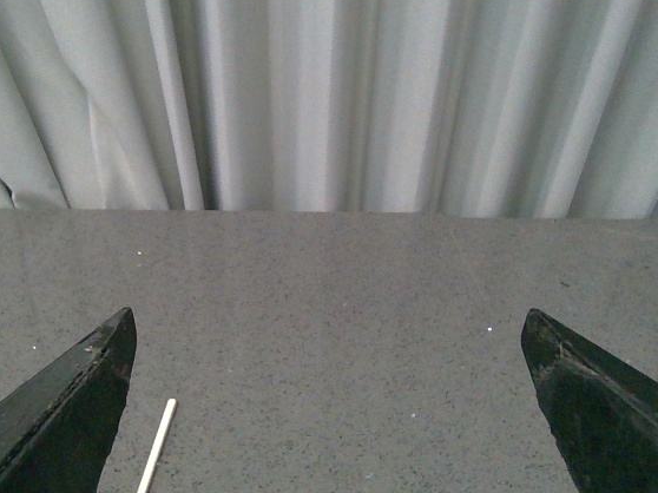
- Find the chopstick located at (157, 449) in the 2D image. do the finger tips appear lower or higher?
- higher
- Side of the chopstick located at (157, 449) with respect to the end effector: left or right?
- left
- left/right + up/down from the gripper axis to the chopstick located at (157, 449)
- left 10.7 centimetres / down 27.7 centimetres
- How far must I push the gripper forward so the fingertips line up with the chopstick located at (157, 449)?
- 15.1 centimetres
